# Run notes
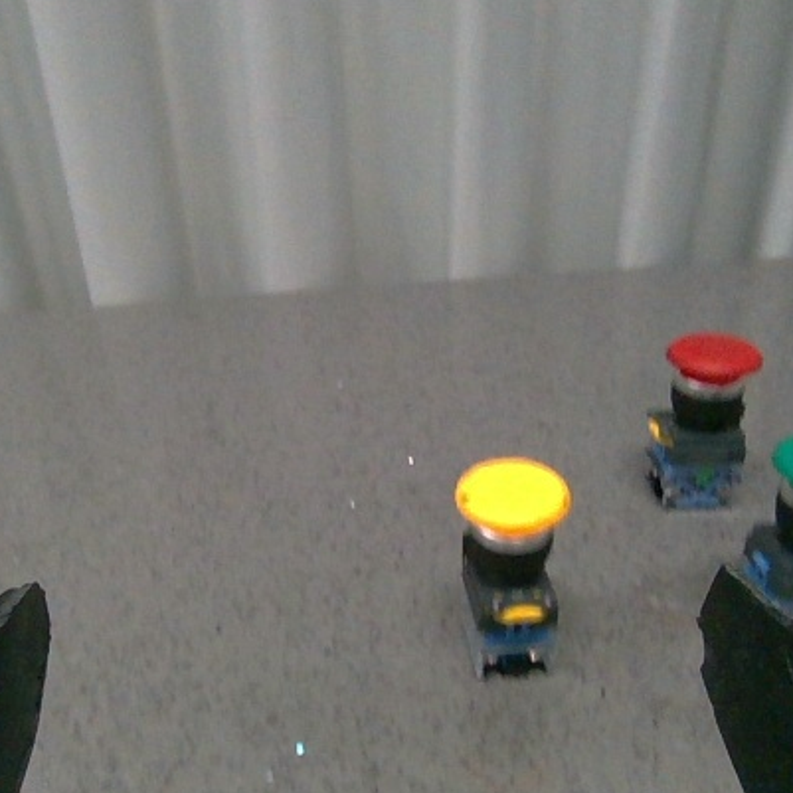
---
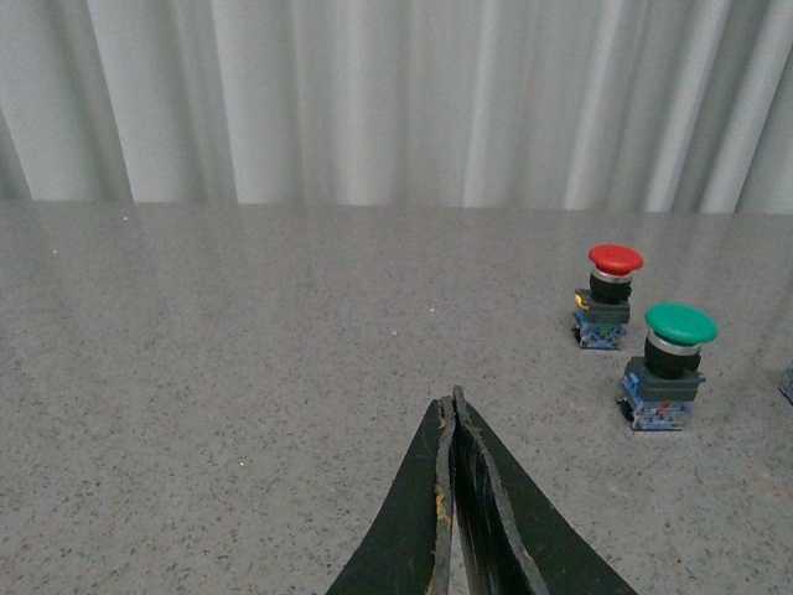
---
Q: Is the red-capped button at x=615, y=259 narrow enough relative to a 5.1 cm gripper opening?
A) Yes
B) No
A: A) Yes
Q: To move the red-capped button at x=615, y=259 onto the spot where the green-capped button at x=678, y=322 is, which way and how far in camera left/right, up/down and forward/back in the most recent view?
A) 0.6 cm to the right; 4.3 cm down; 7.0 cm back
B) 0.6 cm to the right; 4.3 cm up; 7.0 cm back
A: A) 0.6 cm to the right; 4.3 cm down; 7.0 cm back
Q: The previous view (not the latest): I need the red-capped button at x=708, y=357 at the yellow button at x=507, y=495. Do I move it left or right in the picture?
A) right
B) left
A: B) left
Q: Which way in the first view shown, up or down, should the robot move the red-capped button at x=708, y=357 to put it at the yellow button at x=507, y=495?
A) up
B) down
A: B) down
